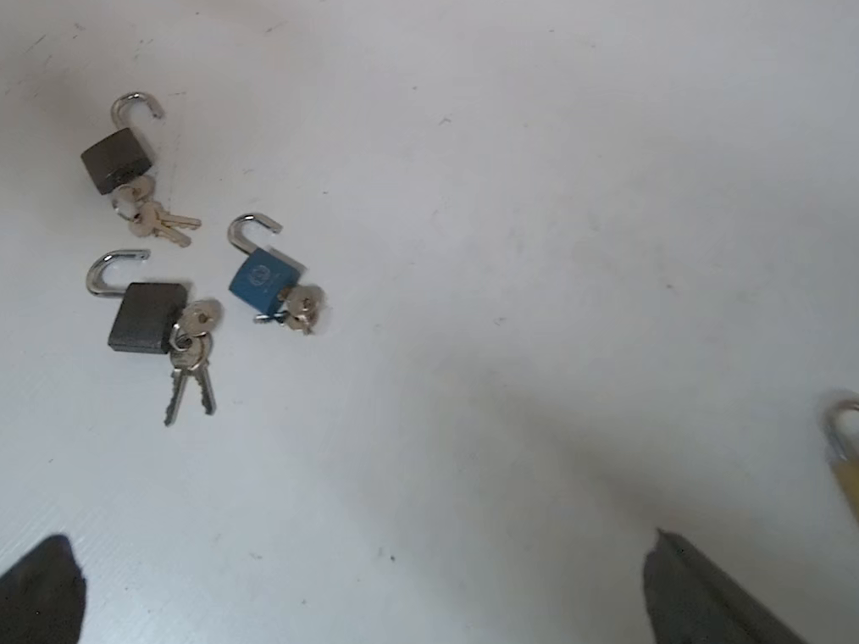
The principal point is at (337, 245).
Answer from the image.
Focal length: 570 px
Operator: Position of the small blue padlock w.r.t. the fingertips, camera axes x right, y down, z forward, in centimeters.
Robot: (-4.3, -3.1, 16.9)
